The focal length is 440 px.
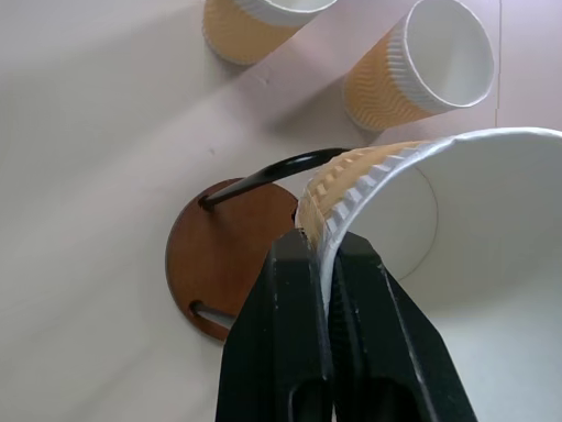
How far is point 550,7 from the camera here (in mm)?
476

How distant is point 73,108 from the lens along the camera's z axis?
10.08 inches

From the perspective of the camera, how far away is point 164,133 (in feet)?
0.915

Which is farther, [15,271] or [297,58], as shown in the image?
[297,58]

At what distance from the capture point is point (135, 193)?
0.875 ft

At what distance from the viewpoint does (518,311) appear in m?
0.121

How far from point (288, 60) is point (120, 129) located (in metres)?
0.135

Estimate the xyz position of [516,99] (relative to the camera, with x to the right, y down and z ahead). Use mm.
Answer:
(232, -111, 431)

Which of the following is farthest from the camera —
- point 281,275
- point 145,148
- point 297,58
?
point 297,58

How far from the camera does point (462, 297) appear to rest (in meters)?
0.137

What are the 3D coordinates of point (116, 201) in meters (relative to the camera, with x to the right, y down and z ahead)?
(-0.101, -0.006, 0.262)

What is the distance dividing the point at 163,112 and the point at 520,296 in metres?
0.231

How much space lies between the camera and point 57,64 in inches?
10.02

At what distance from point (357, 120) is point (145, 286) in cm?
19.2

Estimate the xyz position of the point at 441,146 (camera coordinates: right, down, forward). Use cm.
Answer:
(2.9, -1.2, 7.9)

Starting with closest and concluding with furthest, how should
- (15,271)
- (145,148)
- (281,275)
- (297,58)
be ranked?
(281,275), (15,271), (145,148), (297,58)

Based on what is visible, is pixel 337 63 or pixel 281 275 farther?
pixel 337 63

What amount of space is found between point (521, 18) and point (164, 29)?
14.90 inches

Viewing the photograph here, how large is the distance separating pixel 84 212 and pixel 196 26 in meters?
0.147

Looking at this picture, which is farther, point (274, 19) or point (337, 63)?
point (337, 63)

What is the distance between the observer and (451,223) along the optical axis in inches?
5.70

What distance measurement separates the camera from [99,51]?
0.873 ft

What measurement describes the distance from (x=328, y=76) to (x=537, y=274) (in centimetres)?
25.2
